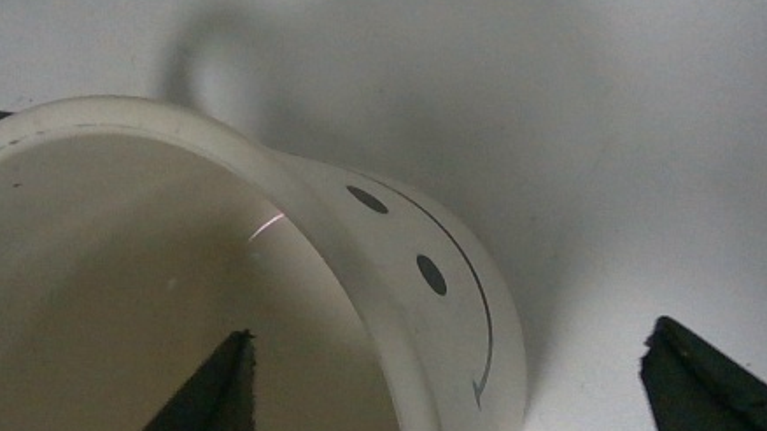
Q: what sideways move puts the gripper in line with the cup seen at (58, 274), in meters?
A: Left 0.065 meters
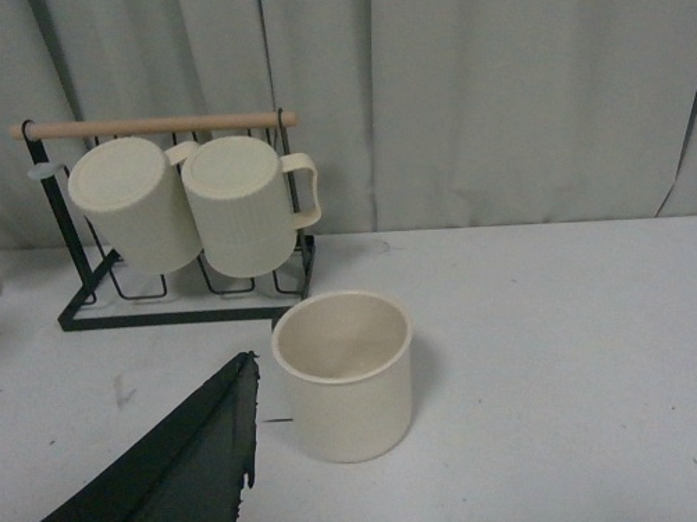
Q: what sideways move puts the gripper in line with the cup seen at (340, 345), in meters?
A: Left 0.070 meters
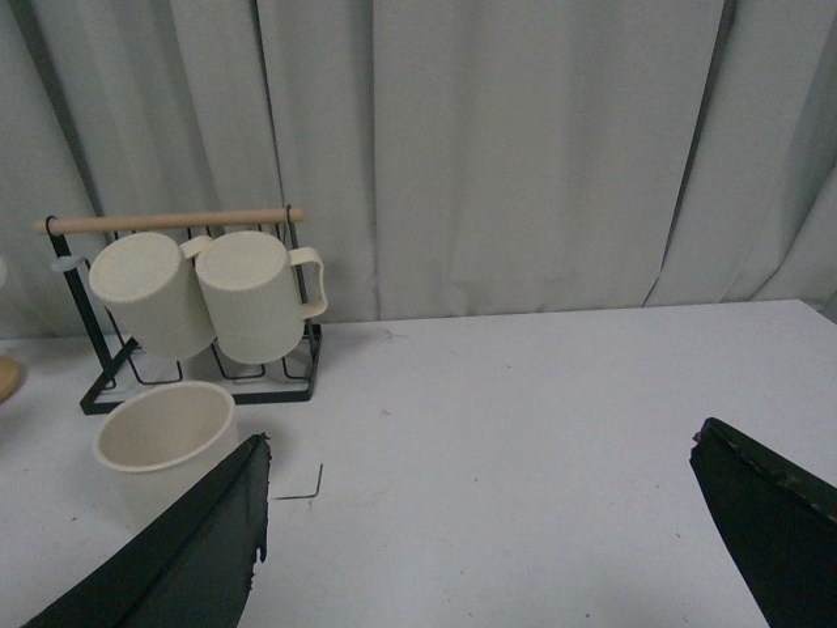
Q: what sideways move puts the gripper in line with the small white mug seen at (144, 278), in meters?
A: Left 0.234 meters
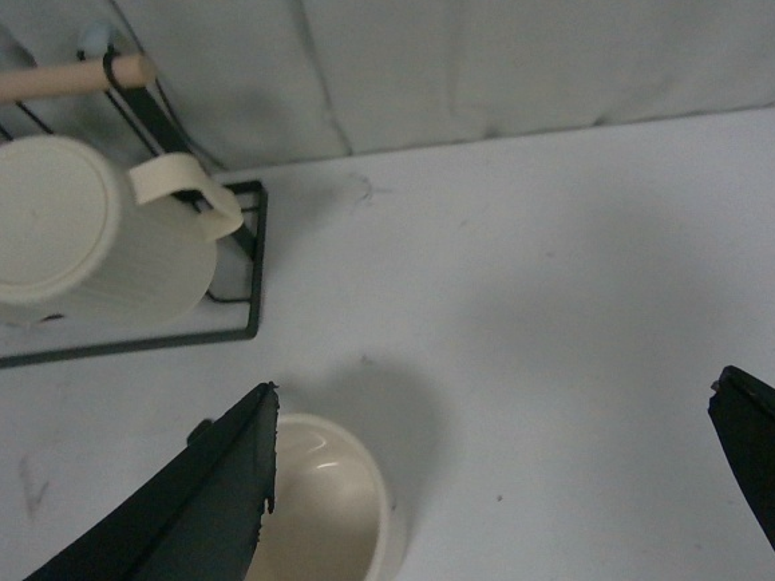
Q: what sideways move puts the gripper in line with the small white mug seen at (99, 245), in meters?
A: Left 0.147 meters
